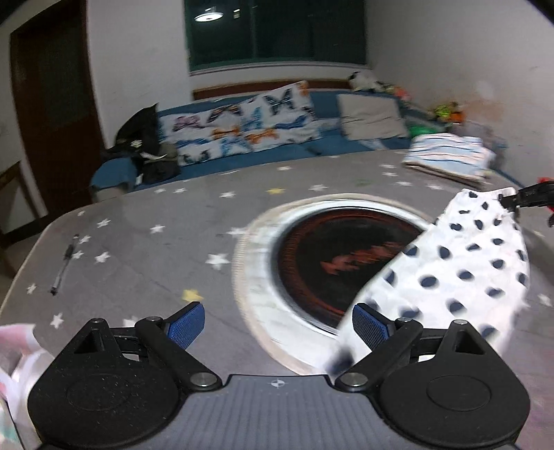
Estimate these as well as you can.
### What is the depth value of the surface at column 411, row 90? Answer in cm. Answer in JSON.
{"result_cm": 203.9}

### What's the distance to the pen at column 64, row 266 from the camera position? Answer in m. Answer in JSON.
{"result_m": 0.300}

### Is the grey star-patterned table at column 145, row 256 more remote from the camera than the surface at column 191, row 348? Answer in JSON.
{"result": true}

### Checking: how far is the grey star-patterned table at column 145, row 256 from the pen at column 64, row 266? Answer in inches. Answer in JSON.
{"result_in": 6.4}

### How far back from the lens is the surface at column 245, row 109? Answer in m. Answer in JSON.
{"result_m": 1.674}

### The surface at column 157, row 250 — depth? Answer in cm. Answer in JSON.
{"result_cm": 32.3}

